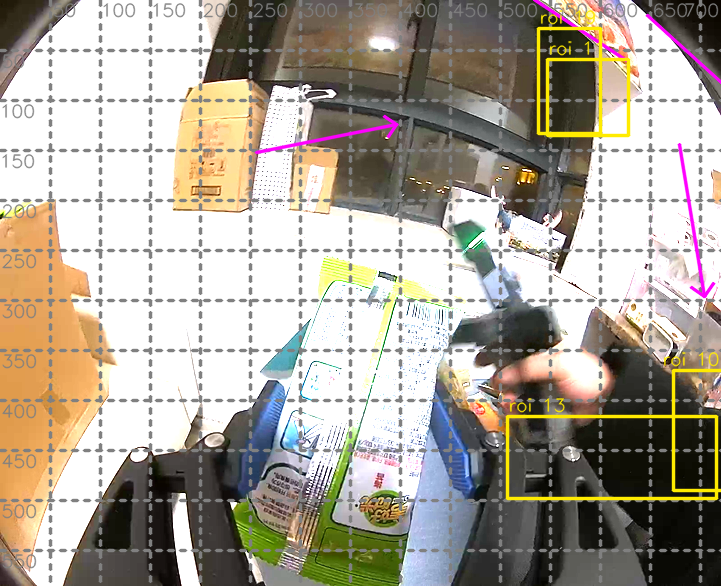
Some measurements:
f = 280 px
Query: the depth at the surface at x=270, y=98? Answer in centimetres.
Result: 60 centimetres
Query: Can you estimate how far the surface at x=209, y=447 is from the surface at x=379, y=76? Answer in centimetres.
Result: 125 centimetres
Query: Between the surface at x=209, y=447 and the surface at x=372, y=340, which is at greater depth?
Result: The surface at x=372, y=340
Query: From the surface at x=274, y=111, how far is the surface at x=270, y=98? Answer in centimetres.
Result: 5 centimetres
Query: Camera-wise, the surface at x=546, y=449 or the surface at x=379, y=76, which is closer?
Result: The surface at x=546, y=449
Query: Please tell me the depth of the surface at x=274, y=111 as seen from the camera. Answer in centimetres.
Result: 62 centimetres
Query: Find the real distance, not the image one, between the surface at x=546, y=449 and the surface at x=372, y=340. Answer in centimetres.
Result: 20 centimetres
